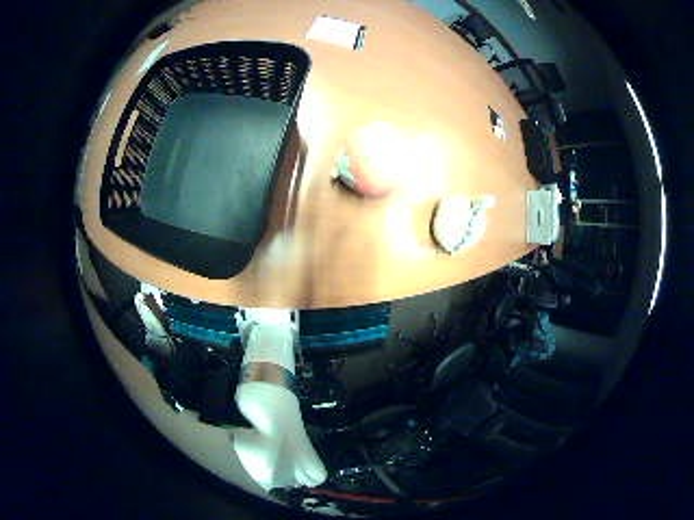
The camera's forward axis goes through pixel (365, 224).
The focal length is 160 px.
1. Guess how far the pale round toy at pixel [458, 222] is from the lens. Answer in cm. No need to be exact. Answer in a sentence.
The z-distance from the camera to the pale round toy at pixel [458, 222] is 32 cm.
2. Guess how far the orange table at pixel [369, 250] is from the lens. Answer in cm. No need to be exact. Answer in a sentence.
The z-distance from the camera to the orange table at pixel [369, 250] is 34 cm.
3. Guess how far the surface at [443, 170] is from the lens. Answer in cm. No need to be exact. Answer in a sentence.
The z-distance from the camera to the surface at [443, 170] is 41 cm.
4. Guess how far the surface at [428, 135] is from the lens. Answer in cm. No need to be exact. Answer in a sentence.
The z-distance from the camera to the surface at [428, 135] is 38 cm.
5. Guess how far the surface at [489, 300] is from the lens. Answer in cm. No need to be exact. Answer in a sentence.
The z-distance from the camera to the surface at [489, 300] is 158 cm.
